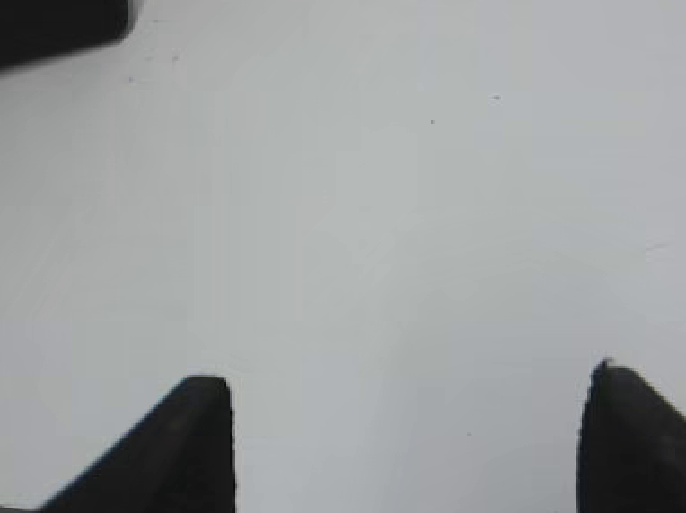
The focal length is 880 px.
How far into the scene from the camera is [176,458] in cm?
9.5

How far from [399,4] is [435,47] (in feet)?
0.125

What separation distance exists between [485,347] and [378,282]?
0.055 meters

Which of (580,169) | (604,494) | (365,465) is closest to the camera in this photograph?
(604,494)

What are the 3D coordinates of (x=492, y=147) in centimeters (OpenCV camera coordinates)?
(7.2, -5.2, 41.9)

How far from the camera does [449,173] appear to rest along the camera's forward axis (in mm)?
413

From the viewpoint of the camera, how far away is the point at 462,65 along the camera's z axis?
451 millimetres

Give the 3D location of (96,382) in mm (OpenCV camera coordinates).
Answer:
(-99, 51, 366)

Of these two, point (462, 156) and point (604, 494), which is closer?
point (604, 494)

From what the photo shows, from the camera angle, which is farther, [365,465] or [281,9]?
[281,9]

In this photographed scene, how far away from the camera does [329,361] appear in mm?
363

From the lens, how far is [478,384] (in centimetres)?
35.2

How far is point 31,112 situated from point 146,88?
5.6 centimetres

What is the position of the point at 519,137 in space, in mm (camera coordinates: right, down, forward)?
(86, -58, 422)

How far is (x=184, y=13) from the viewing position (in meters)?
0.486

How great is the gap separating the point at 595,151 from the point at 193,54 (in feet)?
0.696

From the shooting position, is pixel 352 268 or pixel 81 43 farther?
pixel 81 43

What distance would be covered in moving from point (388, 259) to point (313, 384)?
68mm

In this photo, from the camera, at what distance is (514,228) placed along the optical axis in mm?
393

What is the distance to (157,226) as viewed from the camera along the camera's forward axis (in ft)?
1.338

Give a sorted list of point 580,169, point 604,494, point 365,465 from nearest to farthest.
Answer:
point 604,494
point 365,465
point 580,169

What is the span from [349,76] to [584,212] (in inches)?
5.55

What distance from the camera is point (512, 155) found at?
0.416 metres
